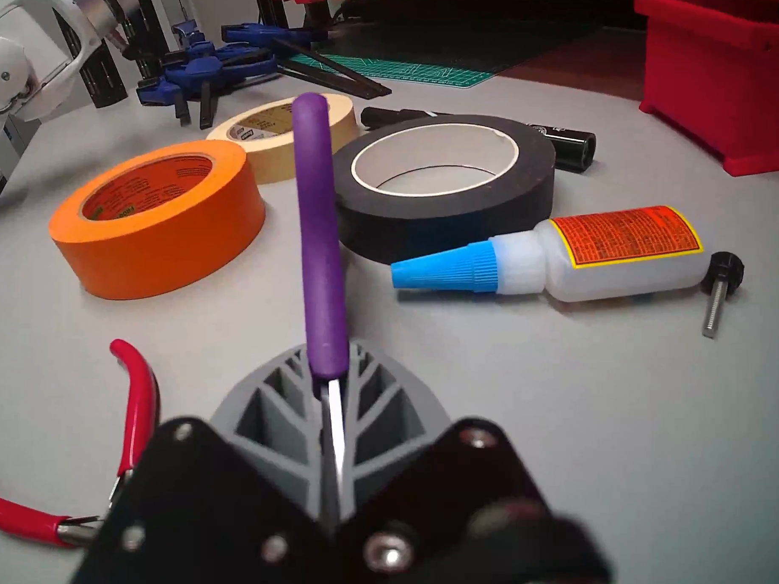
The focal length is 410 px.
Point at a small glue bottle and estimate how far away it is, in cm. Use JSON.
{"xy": [634, 251], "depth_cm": 12.1}
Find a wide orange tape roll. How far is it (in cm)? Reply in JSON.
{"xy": [168, 216], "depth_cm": 18.4}
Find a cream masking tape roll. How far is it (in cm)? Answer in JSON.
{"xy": [269, 163], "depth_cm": 26.9}
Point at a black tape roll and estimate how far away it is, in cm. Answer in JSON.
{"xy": [386, 228], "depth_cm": 16.7}
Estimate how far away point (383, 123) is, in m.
0.294
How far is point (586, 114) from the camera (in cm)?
25.9
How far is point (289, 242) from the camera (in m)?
0.212
